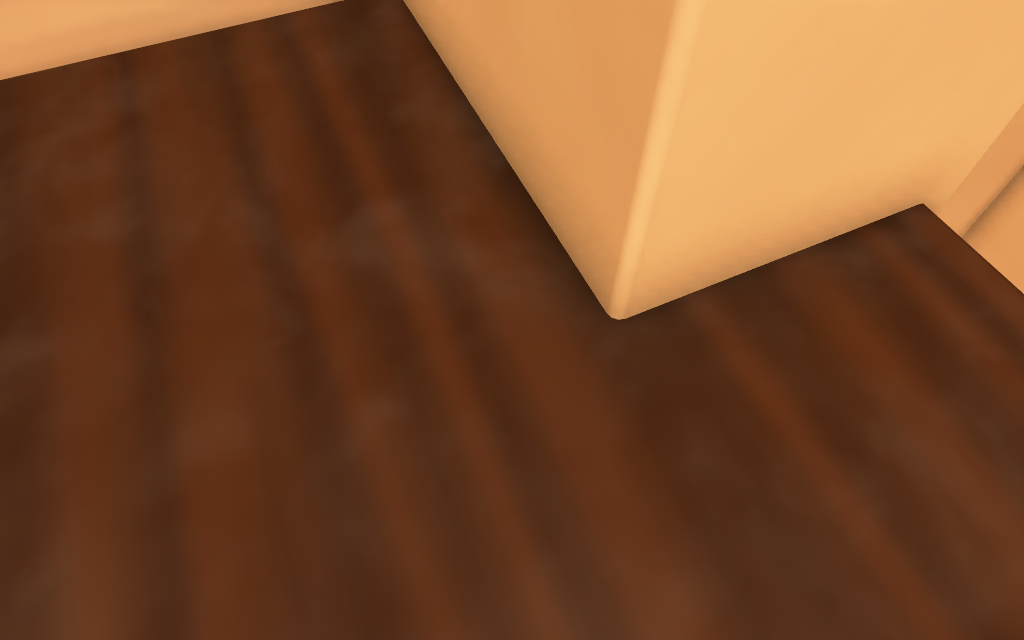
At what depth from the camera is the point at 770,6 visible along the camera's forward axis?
14.7 cm

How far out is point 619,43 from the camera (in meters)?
0.167

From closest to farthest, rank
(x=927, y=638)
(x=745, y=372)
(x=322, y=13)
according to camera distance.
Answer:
1. (x=927, y=638)
2. (x=745, y=372)
3. (x=322, y=13)

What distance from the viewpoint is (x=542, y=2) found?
0.653ft

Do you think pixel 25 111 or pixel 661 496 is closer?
pixel 661 496

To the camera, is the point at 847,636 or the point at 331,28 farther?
the point at 331,28

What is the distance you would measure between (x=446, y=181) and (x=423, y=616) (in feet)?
0.560

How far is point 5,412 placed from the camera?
215 millimetres

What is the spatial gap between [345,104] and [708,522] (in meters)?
0.239

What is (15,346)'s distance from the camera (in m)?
0.230

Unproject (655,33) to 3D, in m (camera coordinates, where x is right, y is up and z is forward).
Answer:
(0.033, 0.066, 0.151)

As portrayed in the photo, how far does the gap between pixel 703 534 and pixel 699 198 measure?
100mm

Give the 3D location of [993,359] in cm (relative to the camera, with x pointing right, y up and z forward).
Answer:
(16.8, -1.4, 22.7)

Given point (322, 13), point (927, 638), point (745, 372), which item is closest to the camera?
point (927, 638)

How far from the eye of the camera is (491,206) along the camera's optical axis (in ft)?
0.880

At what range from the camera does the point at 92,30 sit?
0.363 metres

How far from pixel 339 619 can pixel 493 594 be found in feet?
0.141

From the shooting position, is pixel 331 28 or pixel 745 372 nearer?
pixel 745 372

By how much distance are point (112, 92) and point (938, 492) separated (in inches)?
14.81

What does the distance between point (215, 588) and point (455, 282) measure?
0.126 metres

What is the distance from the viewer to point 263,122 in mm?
298

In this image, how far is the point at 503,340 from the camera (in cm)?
23.2

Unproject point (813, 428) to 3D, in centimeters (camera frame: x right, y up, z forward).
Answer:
(9.9, -3.5, 21.3)
